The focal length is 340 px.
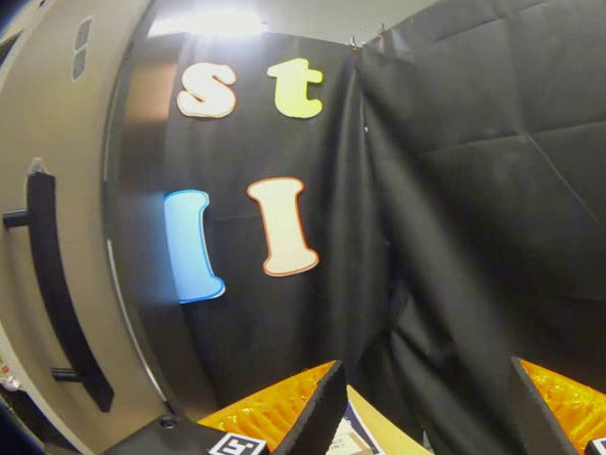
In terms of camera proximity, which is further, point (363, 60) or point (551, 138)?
point (363, 60)

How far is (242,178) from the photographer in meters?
0.955

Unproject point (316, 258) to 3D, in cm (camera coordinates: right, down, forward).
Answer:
(4.1, 10.8, 100.3)

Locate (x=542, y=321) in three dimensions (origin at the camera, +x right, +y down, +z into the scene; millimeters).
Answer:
(483, 235, 517)

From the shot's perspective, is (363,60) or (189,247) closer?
(189,247)

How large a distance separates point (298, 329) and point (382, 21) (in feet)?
4.525

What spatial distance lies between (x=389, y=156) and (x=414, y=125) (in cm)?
15.2

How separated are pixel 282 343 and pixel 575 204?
0.857 metres

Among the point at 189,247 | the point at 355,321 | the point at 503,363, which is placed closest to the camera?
the point at 503,363

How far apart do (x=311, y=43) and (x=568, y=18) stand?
0.952 m

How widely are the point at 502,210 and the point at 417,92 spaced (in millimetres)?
474

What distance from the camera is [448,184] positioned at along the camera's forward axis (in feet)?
2.350

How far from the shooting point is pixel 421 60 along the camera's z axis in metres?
0.791

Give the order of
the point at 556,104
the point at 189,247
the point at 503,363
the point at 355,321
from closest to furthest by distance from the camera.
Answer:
1. the point at 556,104
2. the point at 503,363
3. the point at 189,247
4. the point at 355,321

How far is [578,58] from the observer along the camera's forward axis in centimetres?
37.2

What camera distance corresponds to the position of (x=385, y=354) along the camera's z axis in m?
0.997

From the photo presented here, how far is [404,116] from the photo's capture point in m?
0.858

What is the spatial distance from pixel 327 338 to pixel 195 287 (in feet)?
1.467

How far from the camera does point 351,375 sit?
95.7 cm

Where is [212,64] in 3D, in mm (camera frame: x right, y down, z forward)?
(-351, -582, 930)

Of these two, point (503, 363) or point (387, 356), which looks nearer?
point (503, 363)

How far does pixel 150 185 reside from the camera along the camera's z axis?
49.3cm

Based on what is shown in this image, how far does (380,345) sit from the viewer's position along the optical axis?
998mm
